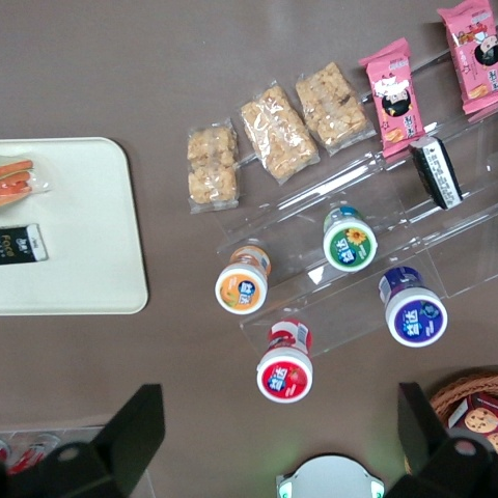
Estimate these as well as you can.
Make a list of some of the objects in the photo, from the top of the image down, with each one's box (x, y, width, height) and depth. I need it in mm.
1. pink snack package: [359, 37, 65, 121], 456 mm
2. packaged sandwich: [296, 62, 80, 94], 492 mm
3. packaged sandwich: [241, 84, 79, 101], 508 mm
4. packaged sandwich: [187, 120, 52, 94], 516 mm
5. black small box: [410, 137, 53, 73], 418 mm

